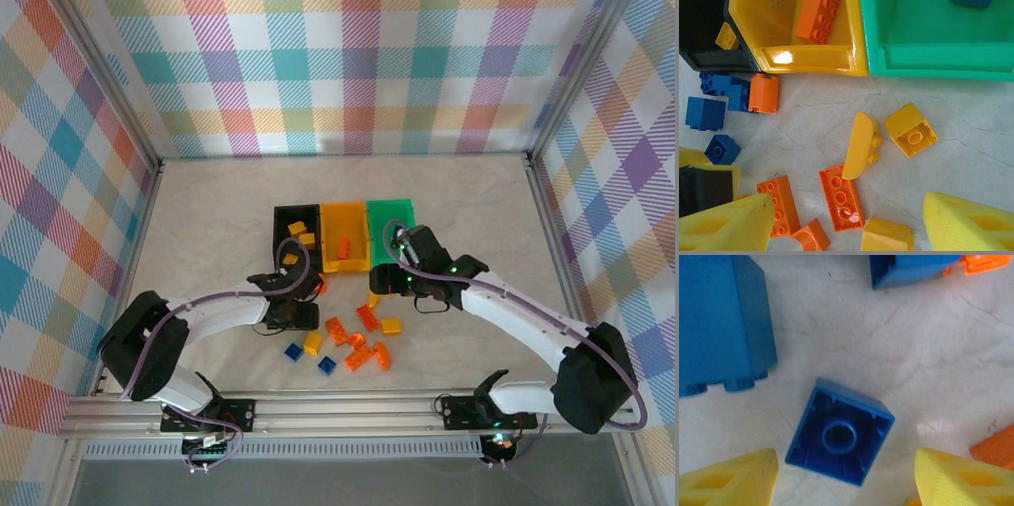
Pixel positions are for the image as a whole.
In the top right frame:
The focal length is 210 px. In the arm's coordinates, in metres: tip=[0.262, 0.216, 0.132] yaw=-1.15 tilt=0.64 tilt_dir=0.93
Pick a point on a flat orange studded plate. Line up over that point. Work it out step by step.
Flat orange studded plate: pixel (842, 197)
Going straight down, the gripper lands at: (888, 171)
Error right in the picture ~ -0.047 m
Error up in the picture ~ -0.028 m
Picture right, in the arm's axes = (cos(yaw), sin(yaw)) = (cos(-1.15), sin(-1.15)) = (0.408, -0.913)
Picture up, in the arm's axes = (-sin(yaw), cos(yaw)) = (0.913, 0.408)
Move = error right * picture right + error up * picture up = -0.047 * (0.408, -0.913) + (-0.028) * (0.913, 0.408) = (-0.045, 0.031) m
Target = tip + move = (0.262, 0.216) + (-0.045, 0.031) = (0.217, 0.247) m
Length of the move = sqrt((-0.045)**2 + 0.031**2) = 0.055 m
Lined up before the move (within 0.02 m)? 0.055 >= 0.02, so no
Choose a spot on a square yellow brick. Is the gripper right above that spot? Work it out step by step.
Square yellow brick: pixel (911, 129)
Going straight down, the gripper lands at: (888, 171)
Error right in the picture ~ 0.025 m
Error up in the picture ~ 0.038 m
Picture right, in the arm's axes = (cos(yaw), sin(yaw)) = (cos(-1.15), sin(-1.15)) = (0.408, -0.913)
Picture up, in the arm's axes = (-sin(yaw), cos(yaw)) = (0.913, 0.408)
Move = error right * picture right + error up * picture up = 0.025 * (0.408, -0.913) + 0.038 * (0.913, 0.408) = (0.045, -0.007) m
Target = tip + move = (0.262, 0.216) + (0.045, -0.007) = (0.307, 0.209) m
Length of the move = sqrt(0.045**2 + (-0.007)**2) = 0.046 m
Lined up (within 0.02 m)? 0.046 >= 0.02, so no
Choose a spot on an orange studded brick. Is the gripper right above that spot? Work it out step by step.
Orange studded brick: pixel (817, 21)
Going straight down, the gripper lands at: (888, 171)
Error right in the picture ~ -0.059 m
Error up in the picture ~ 0.150 m
Picture right, in the arm's axes = (cos(yaw), sin(yaw)) = (cos(-1.15), sin(-1.15)) = (0.408, -0.913)
Picture up, in the arm's axes = (-sin(yaw), cos(yaw)) = (0.913, 0.408)
Move = error right * picture right + error up * picture up = -0.059 * (0.408, -0.913) + 0.150 * (0.913, 0.408) = (0.113, 0.115) m
Target = tip + move = (0.262, 0.216) + (0.113, 0.115) = (0.375, 0.331) m
Length of the move = sqrt(0.113**2 + 0.115**2) = 0.161 m
Lined up (within 0.02 m)? 0.161 >= 0.02, so no
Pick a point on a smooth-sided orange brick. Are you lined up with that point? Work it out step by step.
Smooth-sided orange brick: pixel (762, 92)
Going straight down, the gripper lands at: (888, 171)
Error right in the picture ~ -0.132 m
Error up in the picture ~ 0.087 m
Picture right, in the arm's axes = (cos(yaw), sin(yaw)) = (cos(-1.15), sin(-1.15)) = (0.408, -0.913)
Picture up, in the arm's axes = (-sin(yaw), cos(yaw)) = (0.913, 0.408)
Move = error right * picture right + error up * picture up = -0.132 * (0.408, -0.913) + 0.087 * (0.913, 0.408) = (0.026, 0.156) m
Target = tip + move = (0.262, 0.216) + (0.026, 0.156) = (0.288, 0.372) m
Length of the move = sqrt(0.026**2 + 0.156**2) = 0.158 m
Lined up (within 0.02 m)? 0.158 >= 0.02, so no
